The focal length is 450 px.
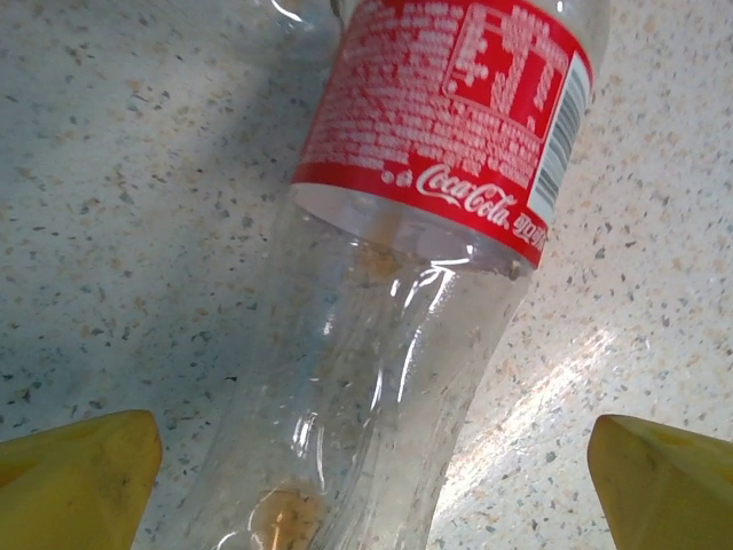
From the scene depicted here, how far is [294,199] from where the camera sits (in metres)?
0.139

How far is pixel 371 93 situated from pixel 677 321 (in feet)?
0.456

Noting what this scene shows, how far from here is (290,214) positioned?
138mm

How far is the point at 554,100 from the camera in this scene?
8.8 cm

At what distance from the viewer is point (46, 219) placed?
0.421 ft

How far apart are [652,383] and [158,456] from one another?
156mm

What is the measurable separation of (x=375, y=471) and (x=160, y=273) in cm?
9.0

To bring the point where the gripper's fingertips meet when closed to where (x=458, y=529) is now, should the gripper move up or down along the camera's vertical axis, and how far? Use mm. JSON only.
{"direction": "down", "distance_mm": 48}

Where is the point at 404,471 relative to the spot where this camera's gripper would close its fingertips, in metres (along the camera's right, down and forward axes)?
(0.011, 0.028, 0.048)

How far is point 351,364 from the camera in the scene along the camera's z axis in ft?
0.458

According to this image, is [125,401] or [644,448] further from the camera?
[125,401]

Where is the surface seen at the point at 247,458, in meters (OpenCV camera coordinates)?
(-0.036, 0.056, 0.135)

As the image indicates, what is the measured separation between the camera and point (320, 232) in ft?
0.457

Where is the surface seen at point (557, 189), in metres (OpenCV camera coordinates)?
(0.041, -0.018, 0.095)

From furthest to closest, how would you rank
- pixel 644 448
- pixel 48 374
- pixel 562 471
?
pixel 562 471
pixel 48 374
pixel 644 448

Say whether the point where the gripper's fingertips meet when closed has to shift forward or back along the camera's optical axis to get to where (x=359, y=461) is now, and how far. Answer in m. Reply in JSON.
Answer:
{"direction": "forward", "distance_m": 0.046}

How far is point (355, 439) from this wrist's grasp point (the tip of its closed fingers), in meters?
0.050

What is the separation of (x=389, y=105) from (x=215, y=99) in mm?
75

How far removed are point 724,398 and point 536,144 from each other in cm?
13.7

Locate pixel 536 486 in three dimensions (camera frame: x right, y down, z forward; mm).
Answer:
(57, 70, 147)

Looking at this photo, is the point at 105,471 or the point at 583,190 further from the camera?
the point at 583,190

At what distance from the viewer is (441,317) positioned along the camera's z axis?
0.144 metres

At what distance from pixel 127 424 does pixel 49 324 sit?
0.067 m

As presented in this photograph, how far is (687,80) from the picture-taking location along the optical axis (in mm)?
159

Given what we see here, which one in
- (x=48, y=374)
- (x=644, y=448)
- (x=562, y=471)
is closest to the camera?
(x=644, y=448)

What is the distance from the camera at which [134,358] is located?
13.1cm

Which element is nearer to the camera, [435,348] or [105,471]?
[105,471]
